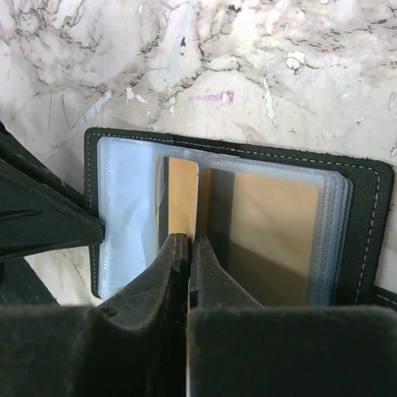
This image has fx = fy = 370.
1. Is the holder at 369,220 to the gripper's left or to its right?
right
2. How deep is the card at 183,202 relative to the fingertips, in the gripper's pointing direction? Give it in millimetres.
17 mm
